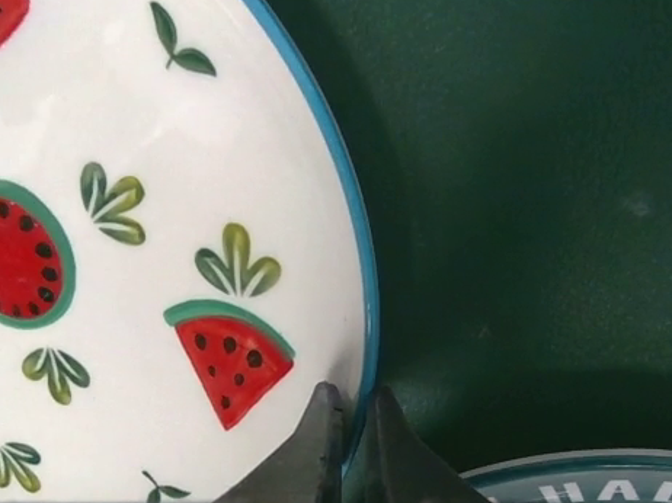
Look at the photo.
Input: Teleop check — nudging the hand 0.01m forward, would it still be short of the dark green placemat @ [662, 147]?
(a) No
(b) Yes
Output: (b)
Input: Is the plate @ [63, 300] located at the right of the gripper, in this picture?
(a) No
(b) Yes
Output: (a)
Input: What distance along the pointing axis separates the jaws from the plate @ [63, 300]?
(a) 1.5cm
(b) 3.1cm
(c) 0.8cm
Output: (b)
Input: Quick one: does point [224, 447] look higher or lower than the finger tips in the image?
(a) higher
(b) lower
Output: (b)
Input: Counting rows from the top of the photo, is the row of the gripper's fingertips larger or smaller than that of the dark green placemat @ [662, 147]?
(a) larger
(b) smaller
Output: (a)
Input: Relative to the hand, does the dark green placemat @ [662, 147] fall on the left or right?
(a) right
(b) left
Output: (a)
